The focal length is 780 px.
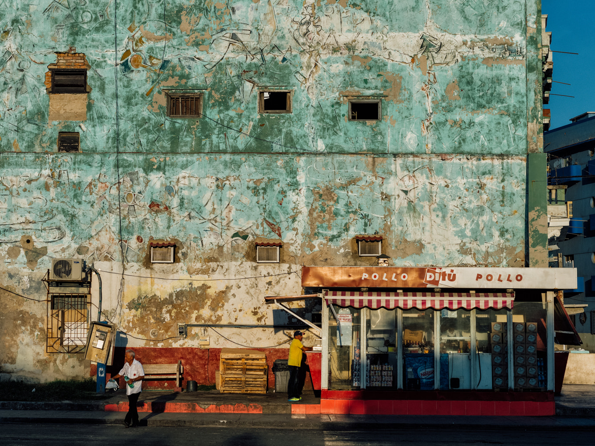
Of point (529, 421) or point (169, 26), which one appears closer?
point (529, 421)

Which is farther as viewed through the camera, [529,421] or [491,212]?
[491,212]

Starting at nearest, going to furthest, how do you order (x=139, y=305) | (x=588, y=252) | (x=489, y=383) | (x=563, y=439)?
(x=563, y=439) → (x=489, y=383) → (x=139, y=305) → (x=588, y=252)

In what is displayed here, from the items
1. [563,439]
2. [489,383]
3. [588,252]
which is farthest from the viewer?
[588,252]

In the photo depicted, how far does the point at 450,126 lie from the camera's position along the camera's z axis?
1038 inches

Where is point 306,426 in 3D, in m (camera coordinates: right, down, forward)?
(0.20, 4.82, 18.60)

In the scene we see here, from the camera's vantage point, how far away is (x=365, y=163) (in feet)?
85.6

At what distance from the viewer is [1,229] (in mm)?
25474

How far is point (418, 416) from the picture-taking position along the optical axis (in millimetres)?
20780

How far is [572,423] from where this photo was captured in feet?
64.6

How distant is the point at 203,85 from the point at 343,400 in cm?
1155

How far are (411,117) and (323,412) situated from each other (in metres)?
10.6

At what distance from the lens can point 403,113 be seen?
26325mm

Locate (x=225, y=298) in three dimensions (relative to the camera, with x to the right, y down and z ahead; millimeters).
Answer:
(-2345, 2482, 25519)

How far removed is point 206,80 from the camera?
2609 centimetres

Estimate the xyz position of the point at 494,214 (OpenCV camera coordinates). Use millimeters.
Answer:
(6551, -275, 26165)

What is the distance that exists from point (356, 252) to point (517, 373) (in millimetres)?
6642

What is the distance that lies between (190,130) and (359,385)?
33.9 ft

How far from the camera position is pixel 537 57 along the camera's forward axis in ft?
87.3

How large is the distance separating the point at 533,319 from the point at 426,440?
6.85m

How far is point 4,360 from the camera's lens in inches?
994

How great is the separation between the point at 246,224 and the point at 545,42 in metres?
13.0

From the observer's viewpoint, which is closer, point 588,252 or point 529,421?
point 529,421
